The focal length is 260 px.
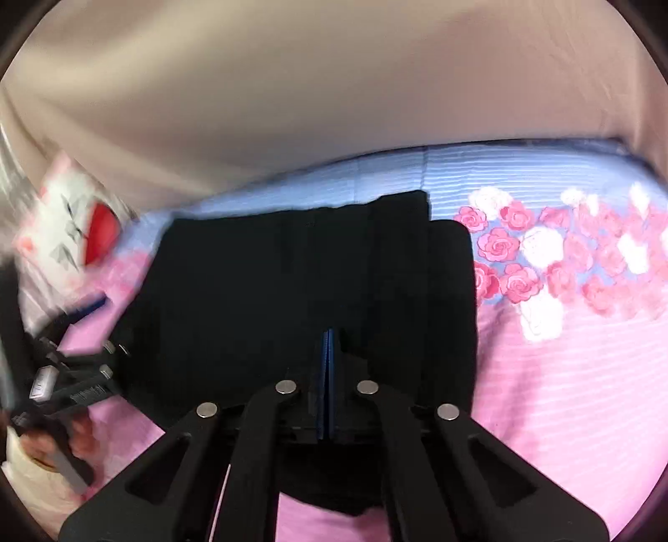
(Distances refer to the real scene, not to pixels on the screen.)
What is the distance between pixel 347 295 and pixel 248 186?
0.281 metres

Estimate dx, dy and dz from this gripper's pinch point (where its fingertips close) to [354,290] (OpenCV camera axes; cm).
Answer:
(1.2, -2.5, 2.0)

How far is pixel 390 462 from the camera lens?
0.157ft

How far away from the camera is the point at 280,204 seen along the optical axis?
29.2 cm

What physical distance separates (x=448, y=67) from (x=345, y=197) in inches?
6.31

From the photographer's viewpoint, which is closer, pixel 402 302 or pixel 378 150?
pixel 402 302

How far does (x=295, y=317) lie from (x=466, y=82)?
0.688ft

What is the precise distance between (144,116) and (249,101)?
138 millimetres

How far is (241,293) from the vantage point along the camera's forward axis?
17.1cm

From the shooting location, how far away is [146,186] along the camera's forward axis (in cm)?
37.5

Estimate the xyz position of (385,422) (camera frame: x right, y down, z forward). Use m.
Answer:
(0.015, 0.043, 0.062)

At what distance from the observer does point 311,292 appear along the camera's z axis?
0.158 m

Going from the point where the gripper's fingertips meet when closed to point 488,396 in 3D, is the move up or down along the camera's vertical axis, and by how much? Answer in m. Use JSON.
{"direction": "down", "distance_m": 0.029}

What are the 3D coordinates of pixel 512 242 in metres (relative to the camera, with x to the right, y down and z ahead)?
(0.130, -0.020, 0.151)

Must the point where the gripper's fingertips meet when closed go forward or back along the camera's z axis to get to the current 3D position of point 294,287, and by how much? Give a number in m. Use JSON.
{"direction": "forward", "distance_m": 0.033}

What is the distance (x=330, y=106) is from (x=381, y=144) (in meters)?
0.075

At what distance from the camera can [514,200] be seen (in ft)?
0.558

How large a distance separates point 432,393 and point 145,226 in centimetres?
64.3

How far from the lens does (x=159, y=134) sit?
223 millimetres

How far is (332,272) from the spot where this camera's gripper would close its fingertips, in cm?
4.6

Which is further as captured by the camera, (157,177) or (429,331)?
(157,177)

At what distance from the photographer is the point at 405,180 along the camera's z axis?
9.14 inches

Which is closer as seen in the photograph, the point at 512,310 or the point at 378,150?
the point at 512,310

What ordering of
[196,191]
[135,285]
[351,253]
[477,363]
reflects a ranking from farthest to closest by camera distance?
[196,191] → [135,285] → [351,253] → [477,363]

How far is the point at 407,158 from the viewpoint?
0.244m

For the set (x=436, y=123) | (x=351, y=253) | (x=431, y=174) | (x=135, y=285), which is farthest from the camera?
(x=135, y=285)

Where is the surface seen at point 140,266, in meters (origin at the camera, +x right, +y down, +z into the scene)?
(-0.340, -0.006, 0.362)
